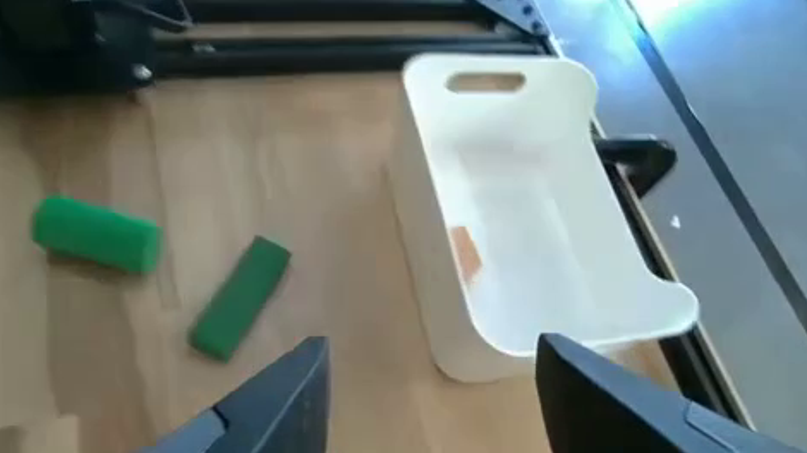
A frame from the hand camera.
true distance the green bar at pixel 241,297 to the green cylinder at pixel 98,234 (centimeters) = 8.5
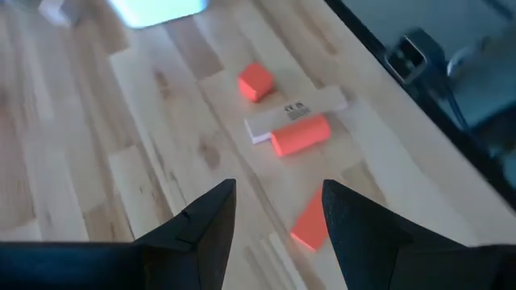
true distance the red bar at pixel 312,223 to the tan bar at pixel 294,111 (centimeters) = 12.5
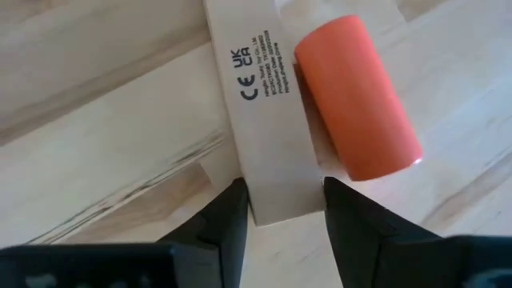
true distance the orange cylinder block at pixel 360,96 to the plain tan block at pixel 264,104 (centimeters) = 3.8
